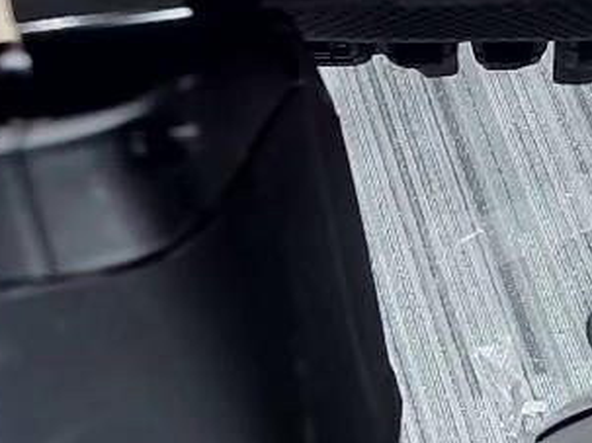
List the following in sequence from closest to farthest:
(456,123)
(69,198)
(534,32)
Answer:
(69,198), (534,32), (456,123)

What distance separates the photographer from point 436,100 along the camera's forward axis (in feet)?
2.204

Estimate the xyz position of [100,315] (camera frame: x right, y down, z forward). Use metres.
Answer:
(-0.014, 0.007, 0.047)

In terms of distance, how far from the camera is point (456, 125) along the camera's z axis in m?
0.658

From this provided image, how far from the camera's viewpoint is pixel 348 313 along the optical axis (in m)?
0.068

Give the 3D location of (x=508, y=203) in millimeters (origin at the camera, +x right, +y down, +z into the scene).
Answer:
(232, -18, 620)

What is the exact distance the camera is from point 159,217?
0.149 feet

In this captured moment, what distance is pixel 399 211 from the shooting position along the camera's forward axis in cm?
68.1

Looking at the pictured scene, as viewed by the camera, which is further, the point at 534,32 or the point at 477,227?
the point at 477,227

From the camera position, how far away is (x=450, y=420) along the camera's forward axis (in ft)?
2.076

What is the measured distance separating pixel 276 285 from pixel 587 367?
2.009ft

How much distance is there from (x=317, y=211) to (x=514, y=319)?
0.603m

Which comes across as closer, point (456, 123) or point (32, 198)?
point (32, 198)

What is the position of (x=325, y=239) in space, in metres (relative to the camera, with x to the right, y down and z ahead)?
(0.003, 0.002, 0.063)

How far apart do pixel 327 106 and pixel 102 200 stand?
33mm

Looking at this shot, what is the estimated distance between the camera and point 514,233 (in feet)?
2.016

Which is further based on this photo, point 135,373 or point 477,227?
point 477,227

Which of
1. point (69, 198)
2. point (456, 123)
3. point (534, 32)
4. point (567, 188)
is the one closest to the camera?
point (69, 198)

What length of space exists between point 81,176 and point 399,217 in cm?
64.9

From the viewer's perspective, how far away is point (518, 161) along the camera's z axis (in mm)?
619

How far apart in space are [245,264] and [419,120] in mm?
660

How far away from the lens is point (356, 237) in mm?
74

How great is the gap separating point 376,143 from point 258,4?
2.129ft
